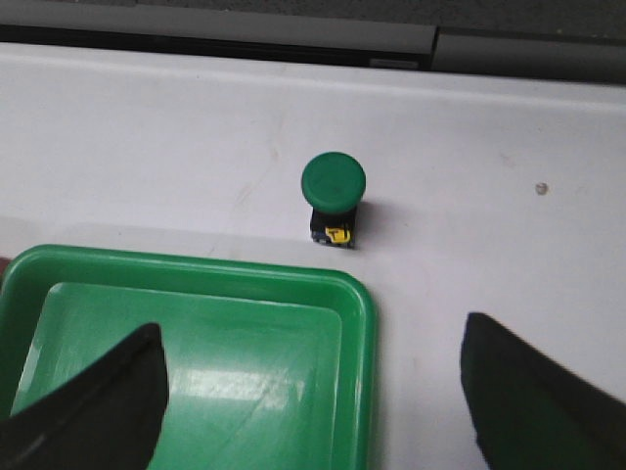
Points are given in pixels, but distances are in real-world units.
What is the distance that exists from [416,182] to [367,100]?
0.081 m

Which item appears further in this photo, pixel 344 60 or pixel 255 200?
pixel 344 60

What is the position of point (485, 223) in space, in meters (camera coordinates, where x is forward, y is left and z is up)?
(0.343, -0.121, 0.001)

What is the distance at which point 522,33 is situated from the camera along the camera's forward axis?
364 mm

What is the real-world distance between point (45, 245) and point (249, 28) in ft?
0.725

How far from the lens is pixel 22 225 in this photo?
1.181ft

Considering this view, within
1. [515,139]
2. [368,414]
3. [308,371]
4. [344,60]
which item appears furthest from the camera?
[344,60]

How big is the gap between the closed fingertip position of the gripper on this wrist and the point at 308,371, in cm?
20.7

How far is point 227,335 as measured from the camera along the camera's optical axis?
324 mm

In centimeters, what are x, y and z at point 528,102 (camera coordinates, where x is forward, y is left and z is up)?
(37.6, -16.5, 9.5)

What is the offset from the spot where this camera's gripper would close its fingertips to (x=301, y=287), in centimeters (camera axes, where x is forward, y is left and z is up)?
(19.5, 1.1, -0.9)

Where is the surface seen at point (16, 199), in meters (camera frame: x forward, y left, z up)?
(0.368, 0.229, 0.019)

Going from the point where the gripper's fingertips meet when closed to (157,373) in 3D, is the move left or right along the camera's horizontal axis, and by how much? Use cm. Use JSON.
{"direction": "left", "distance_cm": 3.6}

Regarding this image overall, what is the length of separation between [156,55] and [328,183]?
9.09 inches

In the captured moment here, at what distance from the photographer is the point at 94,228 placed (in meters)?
0.355

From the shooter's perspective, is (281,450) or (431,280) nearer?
(281,450)

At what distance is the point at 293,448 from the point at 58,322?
0.182 meters

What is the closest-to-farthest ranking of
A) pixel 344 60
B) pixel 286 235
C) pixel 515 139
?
pixel 286 235 < pixel 515 139 < pixel 344 60

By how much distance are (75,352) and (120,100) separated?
20.1cm

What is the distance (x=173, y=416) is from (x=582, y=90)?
0.382 metres

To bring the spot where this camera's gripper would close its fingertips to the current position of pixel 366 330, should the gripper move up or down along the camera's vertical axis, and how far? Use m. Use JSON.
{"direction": "down", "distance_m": 0.033}

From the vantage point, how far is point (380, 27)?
370 millimetres

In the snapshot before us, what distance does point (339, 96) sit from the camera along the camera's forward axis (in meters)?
0.387

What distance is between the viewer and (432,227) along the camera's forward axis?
34.4cm

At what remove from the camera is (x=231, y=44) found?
0.406 metres

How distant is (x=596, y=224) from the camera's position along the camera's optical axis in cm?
33.9
